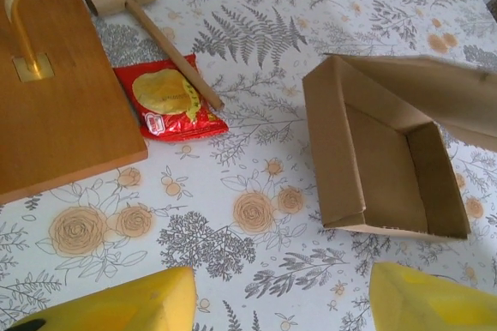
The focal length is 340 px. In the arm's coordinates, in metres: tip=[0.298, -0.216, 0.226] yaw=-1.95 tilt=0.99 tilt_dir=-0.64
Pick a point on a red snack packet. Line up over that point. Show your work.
Red snack packet: pixel (171, 99)
Spot straight below the gripper: (186, 317)
Error right in the image ~ -0.039 m
Error up in the image ~ 0.182 m
Image right, in the arm's axes = (cos(yaw), sin(yaw)) = (cos(-1.95), sin(-1.95)) = (-0.370, -0.929)
Image up, in the arm's axes = (-sin(yaw), cos(yaw)) = (0.929, -0.370)
Move = error right * image right + error up * image up = -0.039 * (-0.370, -0.929) + 0.182 * (0.929, -0.370) = (0.184, -0.031) m
Target = tip + move = (0.298, -0.216) + (0.184, -0.031) = (0.482, -0.247) m
Distance to move = sqrt(0.184**2 + (-0.031)**2) = 0.187 m
Lined up to begin with (within 0.02 m)? 0.187 >= 0.02, so no
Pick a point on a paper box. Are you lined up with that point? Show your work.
Paper box: pixel (386, 167)
Spot straight below the gripper: (186, 317)
Error right in the image ~ 0.196 m
Error up in the image ~ 0.152 m
Image right, in the arm's axes = (cos(yaw), sin(yaw)) = (cos(-1.95), sin(-1.95)) = (-0.370, -0.929)
Image up, in the arm's axes = (-sin(yaw), cos(yaw)) = (0.929, -0.370)
Move = error right * image right + error up * image up = 0.196 * (-0.370, -0.929) + 0.152 * (0.929, -0.370) = (0.069, -0.238) m
Target = tip + move = (0.298, -0.216) + (0.069, -0.238) = (0.367, -0.454) m
Distance to move = sqrt(0.069**2 + (-0.238)**2) = 0.248 m
Lined up (within 0.02 m)? 0.248 >= 0.02, so no
